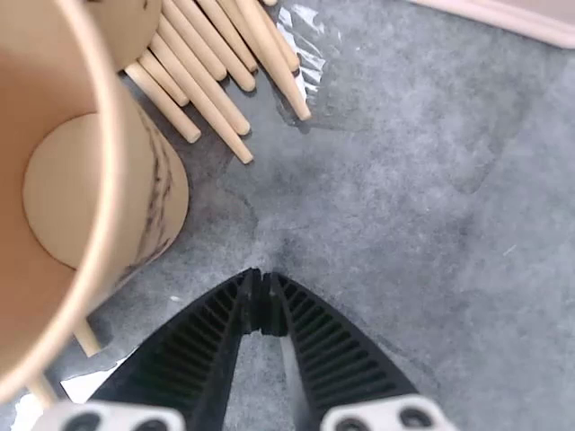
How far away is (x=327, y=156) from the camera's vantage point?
0.490ft

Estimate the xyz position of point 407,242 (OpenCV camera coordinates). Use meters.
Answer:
(0.040, 0.010, 0.145)

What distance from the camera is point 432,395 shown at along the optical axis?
139 millimetres

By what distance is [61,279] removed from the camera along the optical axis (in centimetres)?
13.1

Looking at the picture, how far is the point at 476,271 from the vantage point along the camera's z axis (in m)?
0.14

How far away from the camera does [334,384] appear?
0.09 m

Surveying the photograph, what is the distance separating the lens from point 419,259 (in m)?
0.14

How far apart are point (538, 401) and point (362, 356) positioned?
86 mm

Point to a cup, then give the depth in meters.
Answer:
(63, 189), 0.143 meters

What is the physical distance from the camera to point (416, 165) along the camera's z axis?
5.87 inches

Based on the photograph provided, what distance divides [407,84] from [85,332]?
145 millimetres

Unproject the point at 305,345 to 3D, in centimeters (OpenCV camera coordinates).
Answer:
(0.2, 3.1, 9.8)

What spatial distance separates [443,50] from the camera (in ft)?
0.51

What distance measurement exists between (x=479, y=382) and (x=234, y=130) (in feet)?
0.40

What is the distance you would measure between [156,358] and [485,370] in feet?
0.36
